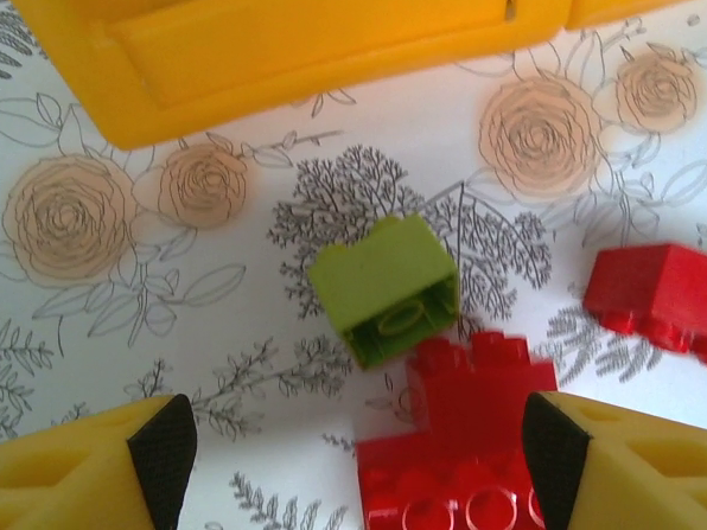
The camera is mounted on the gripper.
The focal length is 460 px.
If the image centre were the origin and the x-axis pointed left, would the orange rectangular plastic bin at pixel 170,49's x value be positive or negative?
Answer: positive
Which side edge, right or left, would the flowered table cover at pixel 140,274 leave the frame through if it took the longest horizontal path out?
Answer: right
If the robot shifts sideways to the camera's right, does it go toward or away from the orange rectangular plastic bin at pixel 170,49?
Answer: away from
